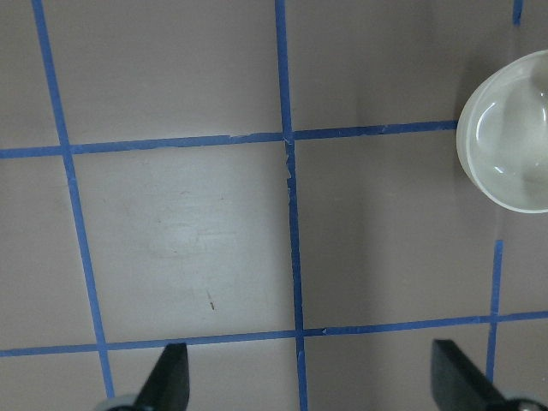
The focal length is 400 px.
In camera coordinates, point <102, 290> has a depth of 18.3 in.
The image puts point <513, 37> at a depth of 16.3 in.
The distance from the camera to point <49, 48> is 15.8 in.
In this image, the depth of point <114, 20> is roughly 15.6 in.
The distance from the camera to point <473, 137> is 16.9 in.
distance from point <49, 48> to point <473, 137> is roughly 17.8 in
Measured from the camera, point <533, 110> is 16.7 in away.
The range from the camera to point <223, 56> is 16.1 in.
